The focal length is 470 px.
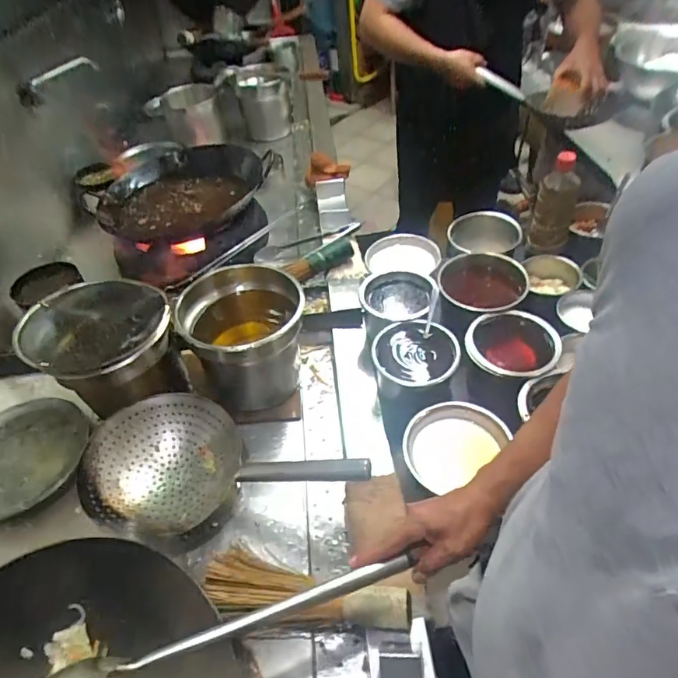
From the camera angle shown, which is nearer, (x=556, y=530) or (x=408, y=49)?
(x=556, y=530)

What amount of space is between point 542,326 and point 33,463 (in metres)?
0.952

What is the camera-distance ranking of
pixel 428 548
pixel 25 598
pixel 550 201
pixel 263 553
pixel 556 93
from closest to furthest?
pixel 428 548
pixel 25 598
pixel 263 553
pixel 550 201
pixel 556 93

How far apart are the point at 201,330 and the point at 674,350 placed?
92.1 cm

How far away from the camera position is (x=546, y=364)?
0.794 metres

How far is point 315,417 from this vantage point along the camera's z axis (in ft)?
3.047

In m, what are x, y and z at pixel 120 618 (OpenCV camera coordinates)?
(-0.277, 0.353, 0.595)

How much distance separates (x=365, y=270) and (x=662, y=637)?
3.284 feet

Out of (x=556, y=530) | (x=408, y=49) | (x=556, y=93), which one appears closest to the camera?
(x=556, y=530)

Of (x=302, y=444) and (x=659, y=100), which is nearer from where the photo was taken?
(x=302, y=444)

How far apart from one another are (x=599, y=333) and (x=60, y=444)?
93.0cm

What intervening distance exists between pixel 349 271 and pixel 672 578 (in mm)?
1010

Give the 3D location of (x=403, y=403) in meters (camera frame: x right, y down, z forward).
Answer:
(0.123, 0.124, 0.903)

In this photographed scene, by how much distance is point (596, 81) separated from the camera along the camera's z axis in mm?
1139

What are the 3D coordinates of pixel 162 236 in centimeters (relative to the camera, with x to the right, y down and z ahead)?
(-44.2, -25.7, 118.3)

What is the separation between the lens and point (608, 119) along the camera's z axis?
3.869 ft

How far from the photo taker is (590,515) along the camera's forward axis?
264 mm

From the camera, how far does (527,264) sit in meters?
1.020

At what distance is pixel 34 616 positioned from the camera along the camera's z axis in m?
0.597

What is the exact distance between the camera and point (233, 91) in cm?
181.4

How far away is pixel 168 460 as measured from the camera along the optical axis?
835 millimetres

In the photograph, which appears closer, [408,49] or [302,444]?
[302,444]

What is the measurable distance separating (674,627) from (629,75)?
179.3 cm
